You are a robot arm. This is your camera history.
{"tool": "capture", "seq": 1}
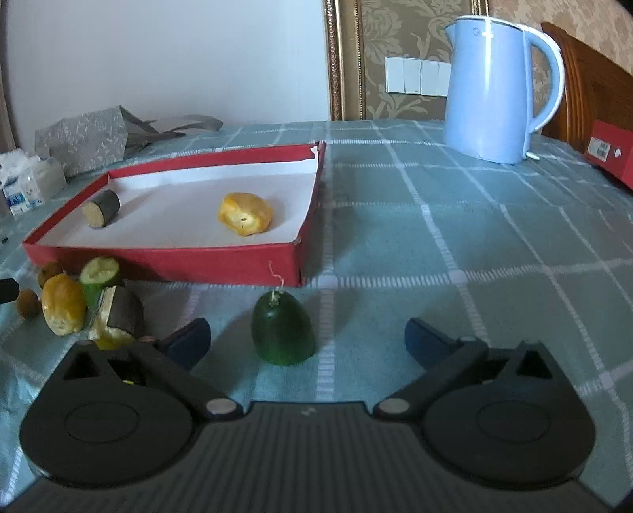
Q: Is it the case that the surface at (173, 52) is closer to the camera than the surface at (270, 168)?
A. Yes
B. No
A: B
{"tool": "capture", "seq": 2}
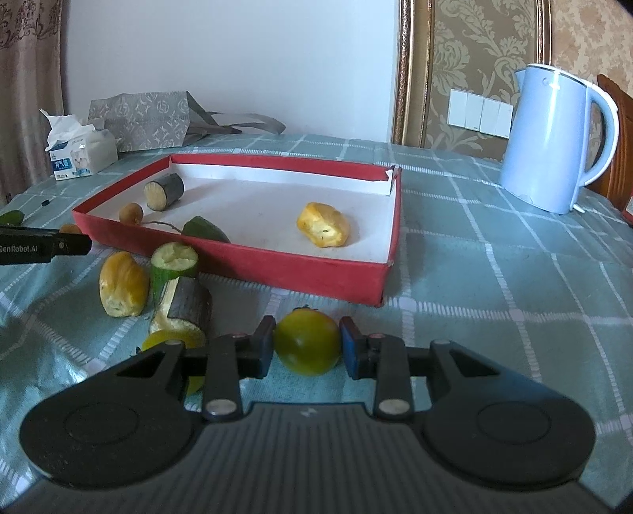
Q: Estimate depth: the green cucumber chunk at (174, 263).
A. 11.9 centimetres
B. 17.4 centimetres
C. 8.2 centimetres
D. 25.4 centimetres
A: B
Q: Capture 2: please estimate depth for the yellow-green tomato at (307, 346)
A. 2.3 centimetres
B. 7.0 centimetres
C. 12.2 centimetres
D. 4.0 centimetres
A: C
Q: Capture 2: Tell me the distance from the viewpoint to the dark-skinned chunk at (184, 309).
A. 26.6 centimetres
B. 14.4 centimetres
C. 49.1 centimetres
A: B
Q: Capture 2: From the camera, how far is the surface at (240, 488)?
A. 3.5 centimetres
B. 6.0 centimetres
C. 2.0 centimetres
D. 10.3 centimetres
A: A
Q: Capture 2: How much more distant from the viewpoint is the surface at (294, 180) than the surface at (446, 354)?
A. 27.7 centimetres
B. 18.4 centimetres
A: A
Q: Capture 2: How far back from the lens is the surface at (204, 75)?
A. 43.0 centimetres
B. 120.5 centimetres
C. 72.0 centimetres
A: C
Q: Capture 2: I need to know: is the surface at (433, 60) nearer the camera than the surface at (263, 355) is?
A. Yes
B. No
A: B
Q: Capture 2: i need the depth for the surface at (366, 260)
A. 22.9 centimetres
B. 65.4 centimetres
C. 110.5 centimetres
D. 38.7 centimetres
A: A
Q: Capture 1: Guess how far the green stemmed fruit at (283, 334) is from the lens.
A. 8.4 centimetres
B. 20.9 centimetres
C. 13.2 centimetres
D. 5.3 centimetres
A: C
